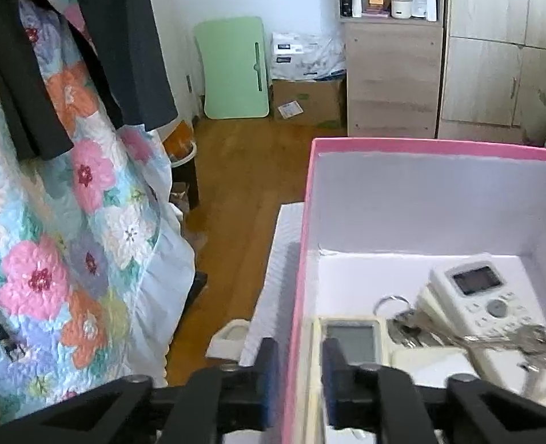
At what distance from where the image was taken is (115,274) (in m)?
0.98

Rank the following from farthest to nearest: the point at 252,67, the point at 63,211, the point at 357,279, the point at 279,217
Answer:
the point at 252,67 → the point at 63,211 → the point at 279,217 → the point at 357,279

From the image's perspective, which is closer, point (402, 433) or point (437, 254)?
point (402, 433)

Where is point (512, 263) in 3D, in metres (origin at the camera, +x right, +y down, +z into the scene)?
(0.211, 0.034, 0.334)

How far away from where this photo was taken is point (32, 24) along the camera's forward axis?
720 mm

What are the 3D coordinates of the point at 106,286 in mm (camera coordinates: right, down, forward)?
(-389, 145, 934)

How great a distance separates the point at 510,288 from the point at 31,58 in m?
0.84

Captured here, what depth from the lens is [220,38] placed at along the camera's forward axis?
2.20m

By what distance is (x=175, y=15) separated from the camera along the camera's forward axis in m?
2.06

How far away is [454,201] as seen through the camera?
316 mm

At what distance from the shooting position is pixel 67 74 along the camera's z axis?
0.83m

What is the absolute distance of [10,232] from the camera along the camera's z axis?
0.59 meters

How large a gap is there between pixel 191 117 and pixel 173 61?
374 mm

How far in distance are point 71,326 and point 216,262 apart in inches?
29.48

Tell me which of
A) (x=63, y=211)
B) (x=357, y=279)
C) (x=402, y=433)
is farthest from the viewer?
(x=63, y=211)

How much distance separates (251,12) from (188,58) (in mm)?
452

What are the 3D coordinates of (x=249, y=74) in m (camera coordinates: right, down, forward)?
(-0.135, -0.822, 2.285)

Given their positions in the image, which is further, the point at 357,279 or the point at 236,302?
the point at 236,302

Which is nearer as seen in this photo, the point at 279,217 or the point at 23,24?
the point at 279,217

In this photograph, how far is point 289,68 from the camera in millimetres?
2075

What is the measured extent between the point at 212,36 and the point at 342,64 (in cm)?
74.0

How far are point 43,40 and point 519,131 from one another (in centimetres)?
205.5

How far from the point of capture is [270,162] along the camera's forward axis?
197.9 centimetres
